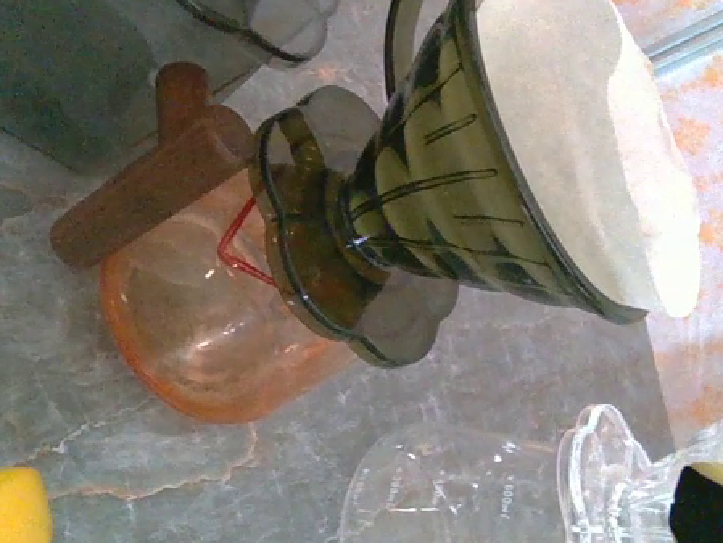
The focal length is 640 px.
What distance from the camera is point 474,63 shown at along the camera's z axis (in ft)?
0.44

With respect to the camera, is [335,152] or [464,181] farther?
[335,152]

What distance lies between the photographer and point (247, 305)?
0.27 metres

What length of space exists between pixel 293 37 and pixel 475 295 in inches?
11.51

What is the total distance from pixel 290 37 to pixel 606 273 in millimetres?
118

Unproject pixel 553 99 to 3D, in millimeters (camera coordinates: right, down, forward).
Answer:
(40, -36, 134)

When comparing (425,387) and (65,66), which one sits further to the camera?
(425,387)

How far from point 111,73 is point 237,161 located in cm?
5.5

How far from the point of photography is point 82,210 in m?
0.20

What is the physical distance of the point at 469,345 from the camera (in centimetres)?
42.6

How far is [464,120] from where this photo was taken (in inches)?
5.44

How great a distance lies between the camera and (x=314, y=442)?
29.2 cm

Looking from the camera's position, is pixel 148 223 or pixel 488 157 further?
pixel 148 223

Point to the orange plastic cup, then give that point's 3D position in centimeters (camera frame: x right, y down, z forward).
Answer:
(214, 344), at (-6.0, 2.9, 25.7)

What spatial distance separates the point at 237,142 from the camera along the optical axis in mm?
174

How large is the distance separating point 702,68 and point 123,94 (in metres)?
0.89

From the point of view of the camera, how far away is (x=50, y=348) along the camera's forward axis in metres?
0.21

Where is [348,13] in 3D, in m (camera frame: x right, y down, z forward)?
(-0.009, -0.177, 0.433)
